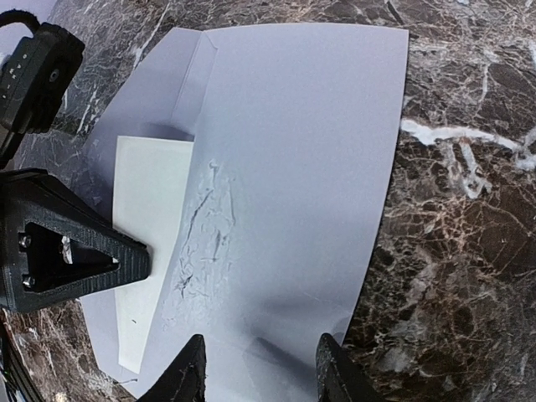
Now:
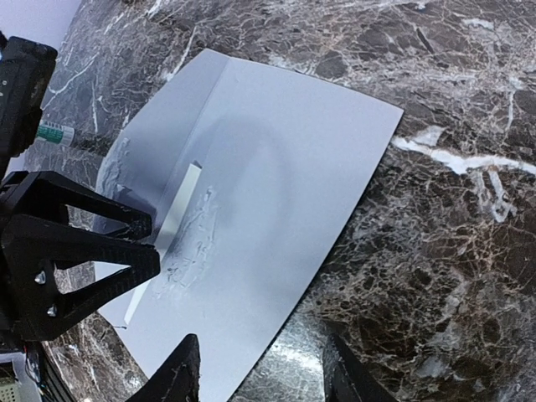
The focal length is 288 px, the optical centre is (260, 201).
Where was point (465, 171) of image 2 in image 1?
[433, 142]
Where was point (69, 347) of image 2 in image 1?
[29, 331]
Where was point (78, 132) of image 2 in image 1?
hidden
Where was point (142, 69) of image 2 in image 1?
[114, 45]
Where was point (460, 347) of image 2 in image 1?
[427, 339]
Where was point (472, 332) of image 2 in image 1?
[441, 321]
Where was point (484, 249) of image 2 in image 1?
[455, 227]
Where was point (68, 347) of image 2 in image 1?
[28, 330]
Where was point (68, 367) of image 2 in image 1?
[28, 351]
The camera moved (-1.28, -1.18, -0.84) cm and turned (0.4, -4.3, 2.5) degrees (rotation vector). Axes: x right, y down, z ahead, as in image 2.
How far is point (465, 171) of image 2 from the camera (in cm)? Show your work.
Same point in image 1: (433, 142)
Lens distortion: too large to triangulate
Depth ≈ 9.4 cm
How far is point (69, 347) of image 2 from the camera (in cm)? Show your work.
Same point in image 1: (29, 331)
Lens distortion: too large to triangulate
Depth ≈ 25.0 cm
